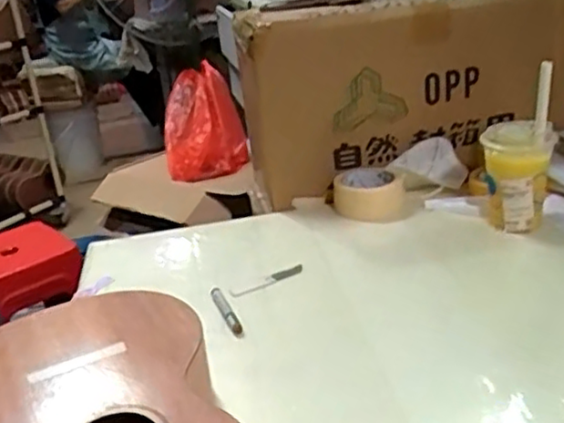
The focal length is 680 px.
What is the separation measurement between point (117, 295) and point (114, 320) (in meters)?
0.038

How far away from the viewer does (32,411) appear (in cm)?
52.7

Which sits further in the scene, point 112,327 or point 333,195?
point 333,195

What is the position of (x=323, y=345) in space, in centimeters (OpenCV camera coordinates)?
(4.3, 14.0, 70.4)

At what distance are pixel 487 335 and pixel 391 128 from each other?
0.407 m

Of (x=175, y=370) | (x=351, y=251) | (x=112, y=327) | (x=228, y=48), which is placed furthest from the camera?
(x=228, y=48)

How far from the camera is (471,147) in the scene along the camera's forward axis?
105.0 centimetres

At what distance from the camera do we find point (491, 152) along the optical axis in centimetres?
85.3

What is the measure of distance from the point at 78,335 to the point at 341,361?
0.256 meters

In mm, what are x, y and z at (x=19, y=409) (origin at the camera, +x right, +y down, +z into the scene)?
(-207, 157, 529)

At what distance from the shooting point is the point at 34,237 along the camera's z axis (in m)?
1.728

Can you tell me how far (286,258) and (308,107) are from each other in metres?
0.248

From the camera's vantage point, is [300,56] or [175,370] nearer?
[175,370]

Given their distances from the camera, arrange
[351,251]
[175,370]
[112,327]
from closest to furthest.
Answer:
[175,370] → [112,327] → [351,251]

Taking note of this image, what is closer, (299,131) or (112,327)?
(112,327)

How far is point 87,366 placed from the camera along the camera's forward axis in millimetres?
568

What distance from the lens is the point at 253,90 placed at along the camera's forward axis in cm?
107.5

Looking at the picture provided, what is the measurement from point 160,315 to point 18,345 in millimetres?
129

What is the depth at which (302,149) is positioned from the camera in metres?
1.049

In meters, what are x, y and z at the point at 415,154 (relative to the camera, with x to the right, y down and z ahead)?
(0.199, -0.085, 1.021)

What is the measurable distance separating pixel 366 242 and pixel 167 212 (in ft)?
1.867

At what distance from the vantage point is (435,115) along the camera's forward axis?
1.035 m

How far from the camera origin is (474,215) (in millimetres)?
934
